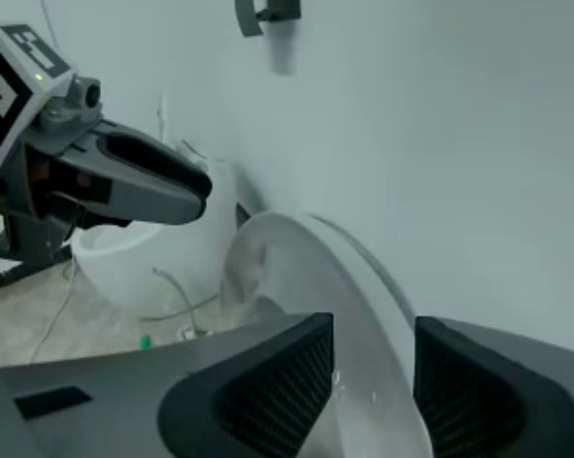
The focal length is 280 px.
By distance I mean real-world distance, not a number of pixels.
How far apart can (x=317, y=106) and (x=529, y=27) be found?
19.45 inches

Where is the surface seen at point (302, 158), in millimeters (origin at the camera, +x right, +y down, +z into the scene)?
(39, -201, 809)

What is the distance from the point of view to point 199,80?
5.010 ft

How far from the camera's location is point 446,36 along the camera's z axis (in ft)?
0.96

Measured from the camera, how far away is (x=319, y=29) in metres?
0.52

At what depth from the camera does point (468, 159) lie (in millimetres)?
350

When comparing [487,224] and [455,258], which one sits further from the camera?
[455,258]

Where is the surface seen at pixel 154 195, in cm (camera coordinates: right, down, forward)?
(-8.4, -1.9, 18.3)

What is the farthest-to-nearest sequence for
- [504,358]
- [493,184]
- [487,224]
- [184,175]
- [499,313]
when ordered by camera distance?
[499,313] → [487,224] → [493,184] → [184,175] → [504,358]

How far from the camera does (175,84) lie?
1.51 metres

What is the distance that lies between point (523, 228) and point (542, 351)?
36.1 centimetres

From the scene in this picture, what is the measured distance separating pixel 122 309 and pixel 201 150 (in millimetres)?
829

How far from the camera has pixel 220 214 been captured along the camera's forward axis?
112.4 cm

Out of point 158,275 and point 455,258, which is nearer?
point 455,258

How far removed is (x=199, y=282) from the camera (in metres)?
1.20

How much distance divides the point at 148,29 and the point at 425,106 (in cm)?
159.0

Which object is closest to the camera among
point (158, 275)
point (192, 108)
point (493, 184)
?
point (493, 184)

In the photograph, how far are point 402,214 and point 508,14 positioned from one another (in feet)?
1.30

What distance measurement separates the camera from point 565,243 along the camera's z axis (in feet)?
0.86

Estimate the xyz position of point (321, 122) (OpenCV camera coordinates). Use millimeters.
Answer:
(74, -253, 652)

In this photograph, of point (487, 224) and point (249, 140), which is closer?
point (487, 224)

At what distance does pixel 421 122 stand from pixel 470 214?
171mm

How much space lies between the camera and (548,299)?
31.6 cm
